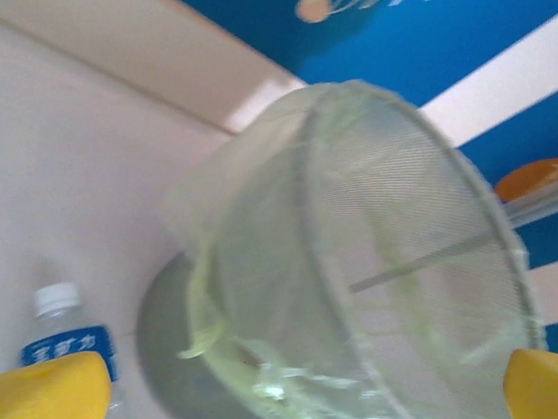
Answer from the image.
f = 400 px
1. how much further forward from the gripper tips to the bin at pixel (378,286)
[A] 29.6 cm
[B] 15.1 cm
[A] 29.6 cm
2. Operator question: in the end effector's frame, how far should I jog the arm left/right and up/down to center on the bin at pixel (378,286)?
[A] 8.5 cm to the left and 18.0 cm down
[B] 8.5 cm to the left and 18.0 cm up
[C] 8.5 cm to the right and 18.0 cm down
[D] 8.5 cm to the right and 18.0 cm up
[C] 8.5 cm to the right and 18.0 cm down
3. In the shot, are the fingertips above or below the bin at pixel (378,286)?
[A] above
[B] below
[B] below
